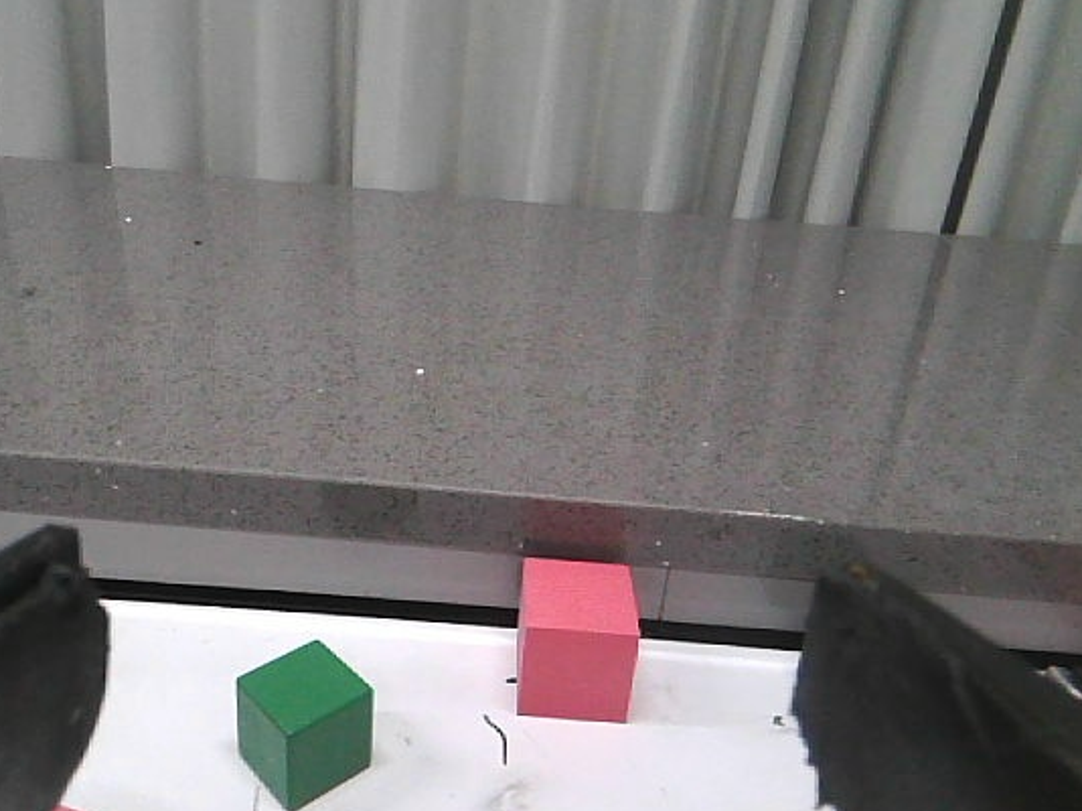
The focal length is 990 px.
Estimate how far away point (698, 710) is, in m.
0.546
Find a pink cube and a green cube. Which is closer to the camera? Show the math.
Pink cube: pixel (580, 617), depth: about 51.6 cm
Green cube: pixel (304, 706), depth: about 46.3 cm
Depths: 46.3 < 51.6
Closer to the camera: green cube
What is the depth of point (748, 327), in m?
0.812
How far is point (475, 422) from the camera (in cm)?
63.2
